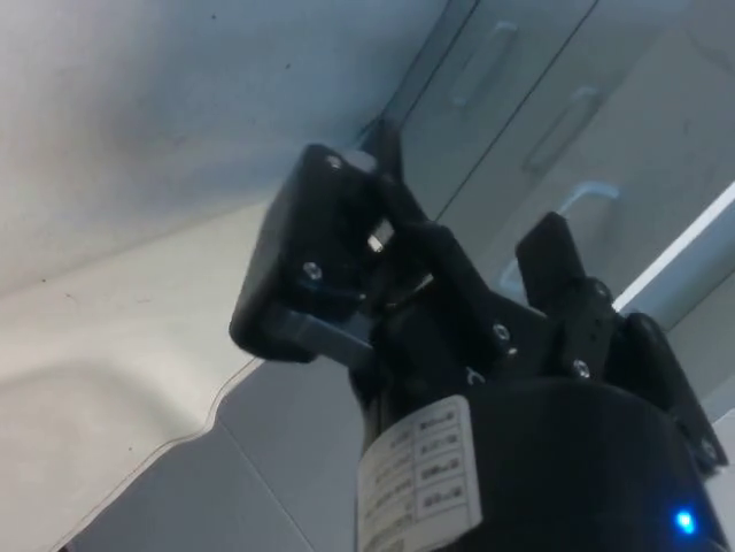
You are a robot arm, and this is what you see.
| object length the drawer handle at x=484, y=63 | 73 mm |
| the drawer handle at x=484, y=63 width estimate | 23 mm |
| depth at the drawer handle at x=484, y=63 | 535 mm |
